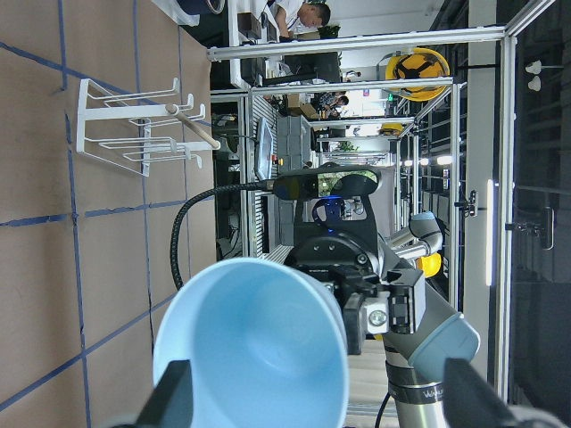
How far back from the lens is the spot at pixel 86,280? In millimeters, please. It's roughly 720 millimeters from the lens.
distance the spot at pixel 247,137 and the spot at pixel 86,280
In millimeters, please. My estimate is 1284 millimeters.
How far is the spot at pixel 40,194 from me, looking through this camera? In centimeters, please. I'd say 61.7 centimeters.
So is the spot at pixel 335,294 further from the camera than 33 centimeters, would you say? No
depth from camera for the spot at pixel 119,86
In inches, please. About 32.5 inches from the camera.
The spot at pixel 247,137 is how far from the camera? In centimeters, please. The spot at pixel 247,137 sits about 190.4 centimeters away.
